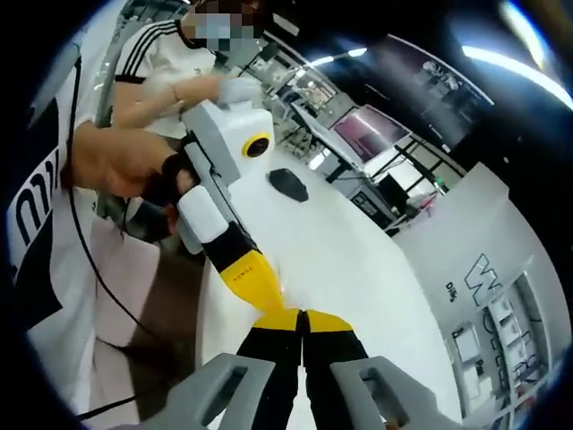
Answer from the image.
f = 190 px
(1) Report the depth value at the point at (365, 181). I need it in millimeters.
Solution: 2410 mm
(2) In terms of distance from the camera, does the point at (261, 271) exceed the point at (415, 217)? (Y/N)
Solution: N
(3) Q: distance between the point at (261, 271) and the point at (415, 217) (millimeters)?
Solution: 2883 mm
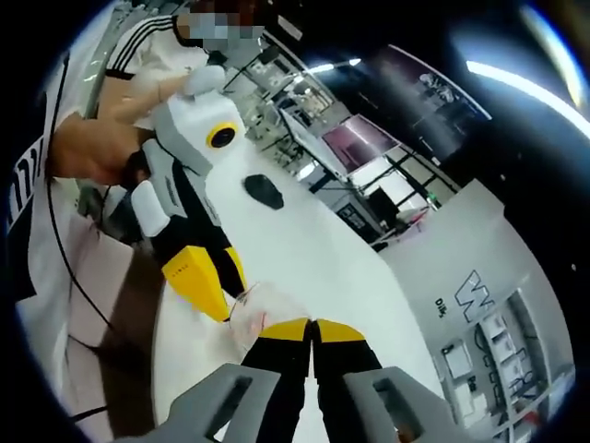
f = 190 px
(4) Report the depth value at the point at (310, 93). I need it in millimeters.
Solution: 4322 mm
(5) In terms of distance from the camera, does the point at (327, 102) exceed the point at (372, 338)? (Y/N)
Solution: Y
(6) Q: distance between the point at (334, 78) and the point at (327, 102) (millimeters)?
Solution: 783 mm
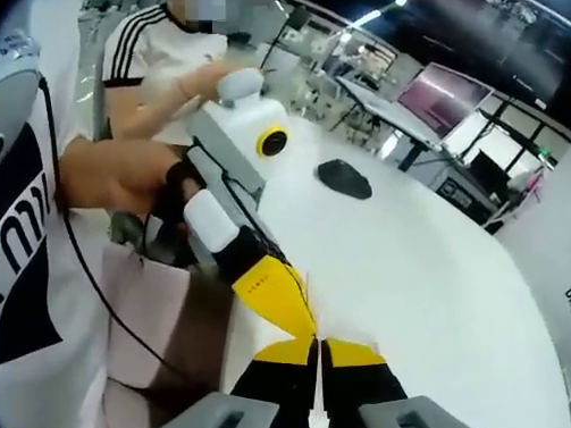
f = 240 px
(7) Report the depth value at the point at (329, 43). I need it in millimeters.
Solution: 4159 mm
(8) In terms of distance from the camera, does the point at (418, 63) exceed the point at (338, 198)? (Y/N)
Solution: Y
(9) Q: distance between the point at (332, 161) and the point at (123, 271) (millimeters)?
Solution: 369 mm
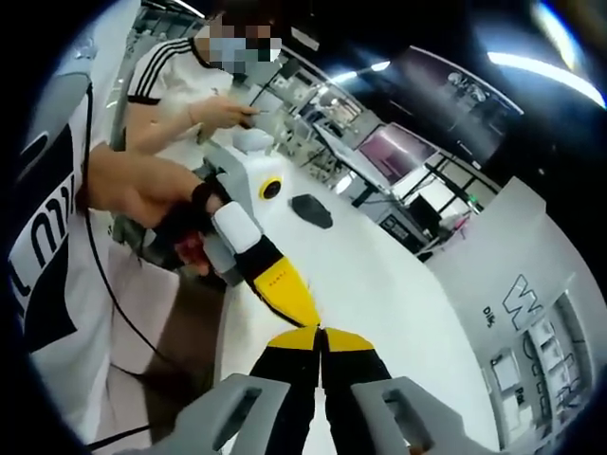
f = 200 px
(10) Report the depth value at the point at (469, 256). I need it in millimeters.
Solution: 2200 mm
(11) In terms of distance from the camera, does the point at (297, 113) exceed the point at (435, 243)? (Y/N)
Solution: Y
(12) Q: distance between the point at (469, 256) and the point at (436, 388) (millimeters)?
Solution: 2682 mm
